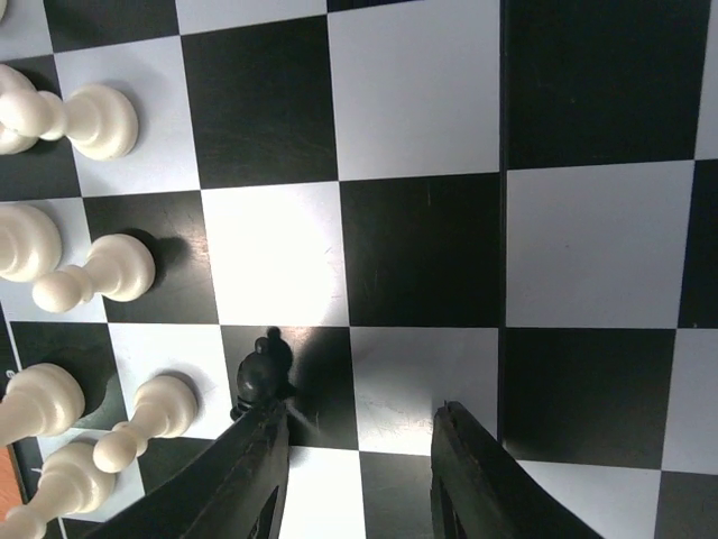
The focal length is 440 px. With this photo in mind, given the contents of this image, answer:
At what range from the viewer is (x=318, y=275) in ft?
0.315

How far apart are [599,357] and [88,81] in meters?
0.124

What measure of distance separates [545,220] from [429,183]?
0.023 metres

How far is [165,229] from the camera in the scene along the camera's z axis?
10.1 centimetres

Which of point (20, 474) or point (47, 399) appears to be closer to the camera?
point (47, 399)

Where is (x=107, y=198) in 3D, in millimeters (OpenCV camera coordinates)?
(-59, -16, 102)

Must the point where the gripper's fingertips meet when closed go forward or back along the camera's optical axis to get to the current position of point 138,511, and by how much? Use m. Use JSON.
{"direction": "back", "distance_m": 0.045}

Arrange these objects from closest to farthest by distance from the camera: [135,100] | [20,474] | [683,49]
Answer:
[683,49], [135,100], [20,474]

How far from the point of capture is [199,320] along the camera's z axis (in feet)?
0.344

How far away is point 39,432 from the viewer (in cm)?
11.0

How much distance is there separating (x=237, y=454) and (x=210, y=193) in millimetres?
56

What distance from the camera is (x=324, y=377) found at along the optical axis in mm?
102

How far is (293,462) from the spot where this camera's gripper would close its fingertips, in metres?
0.028

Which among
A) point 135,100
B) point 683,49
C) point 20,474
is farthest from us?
point 20,474

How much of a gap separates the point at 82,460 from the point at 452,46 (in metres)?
0.135

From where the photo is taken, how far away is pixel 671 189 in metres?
0.078

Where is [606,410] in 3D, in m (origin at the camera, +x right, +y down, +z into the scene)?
(0.051, 0.030, 0.090)

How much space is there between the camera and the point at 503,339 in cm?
9.1

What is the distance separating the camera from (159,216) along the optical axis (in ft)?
0.329

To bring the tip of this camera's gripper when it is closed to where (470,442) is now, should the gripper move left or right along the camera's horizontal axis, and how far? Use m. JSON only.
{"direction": "right", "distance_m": 0.016}

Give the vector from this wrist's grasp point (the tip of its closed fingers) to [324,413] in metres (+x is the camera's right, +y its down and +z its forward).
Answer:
(-0.009, 0.002, 0.008)

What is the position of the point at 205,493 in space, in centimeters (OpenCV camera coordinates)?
(-1.9, 2.8, 5.4)

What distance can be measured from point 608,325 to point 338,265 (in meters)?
0.056

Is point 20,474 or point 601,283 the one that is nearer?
point 601,283

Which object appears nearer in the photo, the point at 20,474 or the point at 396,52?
the point at 396,52

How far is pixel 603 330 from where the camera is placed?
86 millimetres

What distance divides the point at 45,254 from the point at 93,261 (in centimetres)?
2.0
